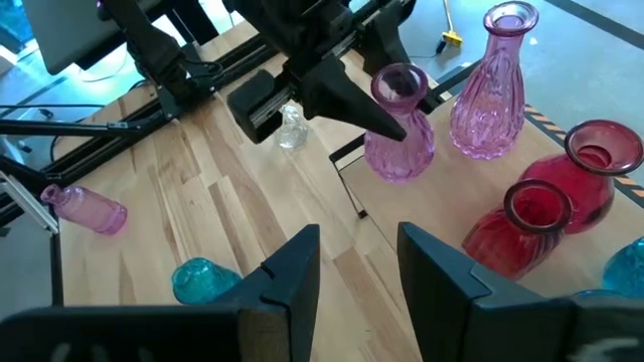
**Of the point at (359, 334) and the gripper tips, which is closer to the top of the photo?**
The gripper tips are nearer the top of the photo than the point at (359, 334).

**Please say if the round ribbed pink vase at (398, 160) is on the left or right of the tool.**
It's right for the round ribbed pink vase at (398, 160).

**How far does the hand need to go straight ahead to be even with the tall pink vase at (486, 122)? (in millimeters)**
Roughly 205 mm.

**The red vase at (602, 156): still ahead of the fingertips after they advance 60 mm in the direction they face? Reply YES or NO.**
YES.

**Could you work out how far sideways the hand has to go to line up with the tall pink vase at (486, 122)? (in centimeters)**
Maybe 13.5 cm right.

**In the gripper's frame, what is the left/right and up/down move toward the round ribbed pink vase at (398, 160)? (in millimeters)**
To center the round ribbed pink vase at (398, 160) on the tool axis, the gripper moves 46 mm right and 22 mm down.

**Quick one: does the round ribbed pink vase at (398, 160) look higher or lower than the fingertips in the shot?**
The round ribbed pink vase at (398, 160) is higher in the shot.

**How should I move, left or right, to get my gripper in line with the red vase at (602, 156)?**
Right, that's it.

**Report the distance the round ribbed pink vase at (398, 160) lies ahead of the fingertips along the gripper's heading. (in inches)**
That'd be 6.2 in.

